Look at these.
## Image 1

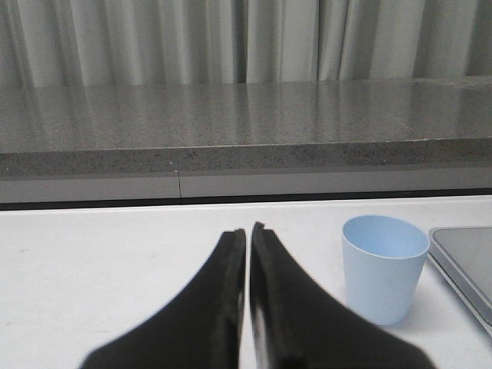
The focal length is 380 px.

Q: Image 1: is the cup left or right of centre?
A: right
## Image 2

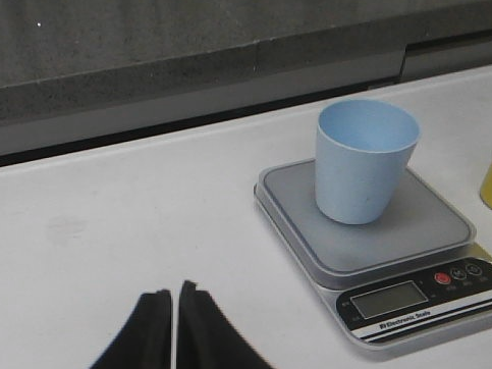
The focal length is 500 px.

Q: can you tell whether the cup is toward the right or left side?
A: right
